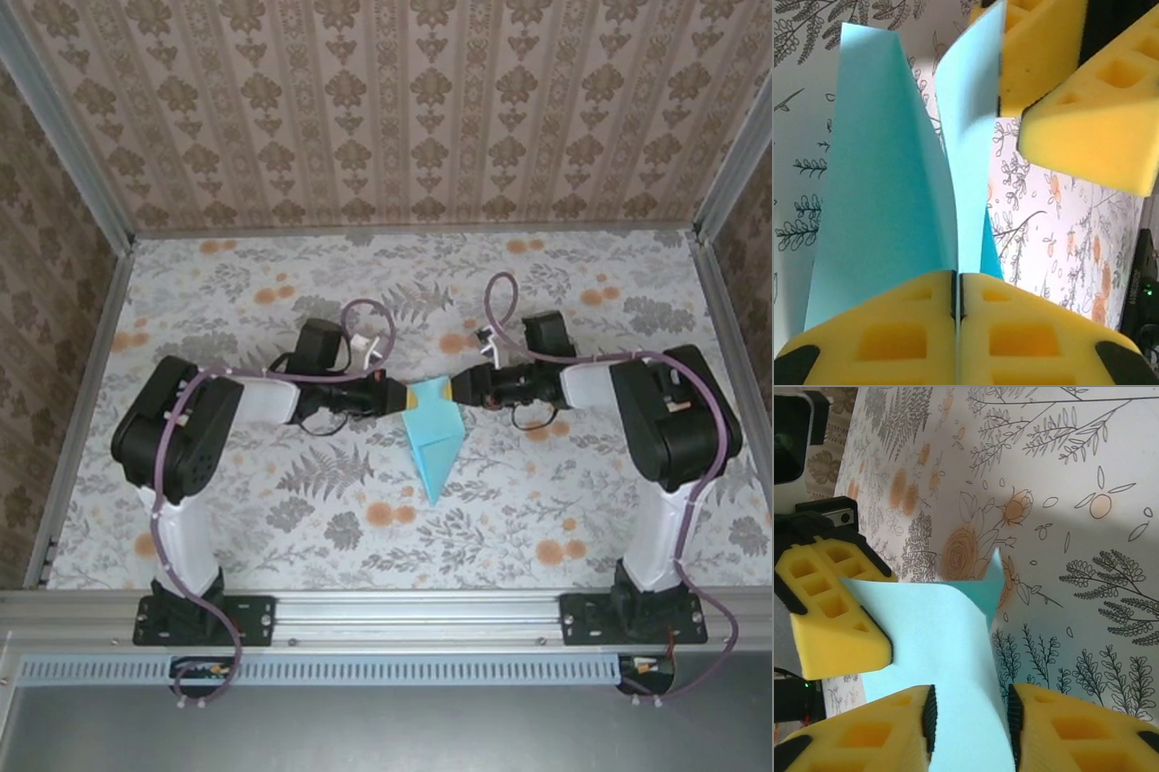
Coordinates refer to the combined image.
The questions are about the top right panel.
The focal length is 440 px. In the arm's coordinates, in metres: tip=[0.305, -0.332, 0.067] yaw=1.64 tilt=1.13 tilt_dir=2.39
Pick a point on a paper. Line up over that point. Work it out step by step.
Paper: at (880, 167)
Where the gripper would land: (812, 283)
Offset right in the image ≈ 0.005 m
Offset up in the image ≈ 0.030 m
Image right, in the arm's axes = (cos(yaw), sin(yaw)) = (cos(1.64), sin(1.64)) = (-0.069, 0.998)
Image up, in the arm's axes = (-sin(yaw), cos(yaw)) = (-0.998, -0.069)
Move = offset right * image right + offset up * image up = 0.005 * (-0.069, 0.998) + 0.030 * (-0.998, -0.069) = (-0.030, 0.003) m
Target = tip + move = (0.305, -0.332) + (-0.030, 0.003) = (0.275, -0.329) m
Distance to move = sqrt((-0.030)^2 + 0.003^2) = 0.030 m
Lined up to begin with (within 0.02 m)? 0.030 >= 0.02, so no
